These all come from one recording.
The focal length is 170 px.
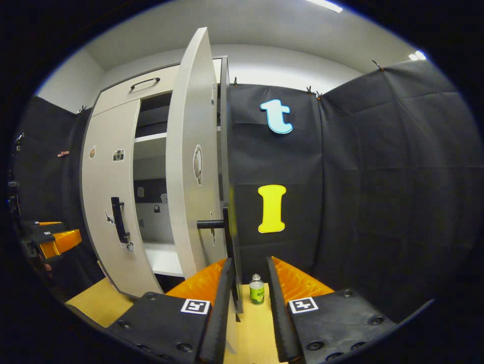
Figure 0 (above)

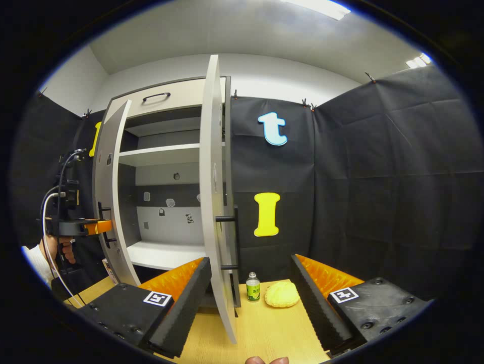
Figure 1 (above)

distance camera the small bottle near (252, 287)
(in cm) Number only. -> 63.6
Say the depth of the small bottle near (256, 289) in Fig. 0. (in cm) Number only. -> 57.4
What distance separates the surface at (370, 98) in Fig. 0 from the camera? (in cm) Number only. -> 58.9
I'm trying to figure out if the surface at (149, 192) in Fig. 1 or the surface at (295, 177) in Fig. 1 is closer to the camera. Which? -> surface at (149, 192) in Fig. 1
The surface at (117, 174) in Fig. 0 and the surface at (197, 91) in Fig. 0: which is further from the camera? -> surface at (117, 174) in Fig. 0
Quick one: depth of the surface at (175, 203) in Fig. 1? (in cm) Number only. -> 79.3
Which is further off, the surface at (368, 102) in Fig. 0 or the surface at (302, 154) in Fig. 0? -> surface at (302, 154) in Fig. 0
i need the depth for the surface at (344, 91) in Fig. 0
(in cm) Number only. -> 77.2
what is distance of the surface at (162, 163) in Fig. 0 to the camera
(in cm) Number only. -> 71.9
